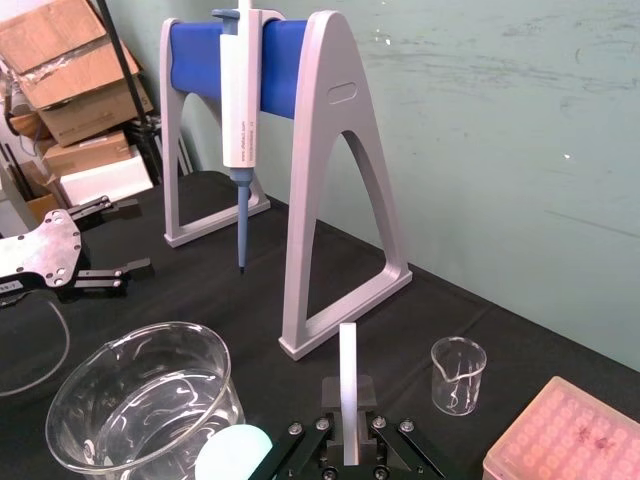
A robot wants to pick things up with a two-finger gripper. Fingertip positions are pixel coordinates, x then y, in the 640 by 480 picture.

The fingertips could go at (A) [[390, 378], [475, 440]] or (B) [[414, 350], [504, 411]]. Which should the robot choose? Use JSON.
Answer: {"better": "B", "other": "slips"}

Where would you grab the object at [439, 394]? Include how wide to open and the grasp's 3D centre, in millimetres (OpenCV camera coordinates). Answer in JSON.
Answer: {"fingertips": [[416, 371], [496, 389]], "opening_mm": 60, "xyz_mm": [103, 105, 306]}

